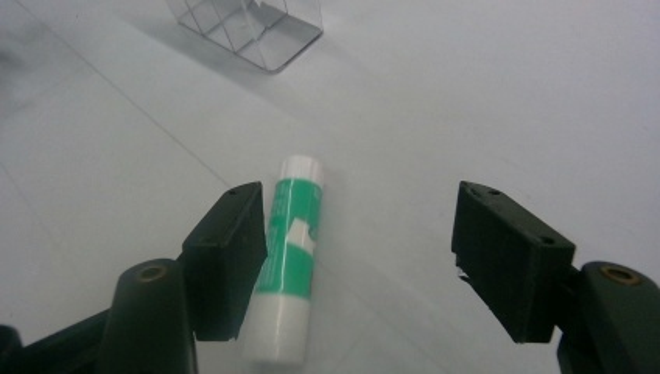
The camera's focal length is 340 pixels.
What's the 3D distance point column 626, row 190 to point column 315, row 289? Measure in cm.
16.5 cm or so.
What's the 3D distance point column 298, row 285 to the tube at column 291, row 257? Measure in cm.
1.2 cm or so.
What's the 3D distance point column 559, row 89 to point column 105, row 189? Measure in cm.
29.1 cm or so.
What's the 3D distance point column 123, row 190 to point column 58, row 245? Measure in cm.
4.6 cm or so.
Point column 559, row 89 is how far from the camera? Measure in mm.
Somewhere near 207 mm.
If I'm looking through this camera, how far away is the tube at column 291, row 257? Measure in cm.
I'd say 14.8 cm.
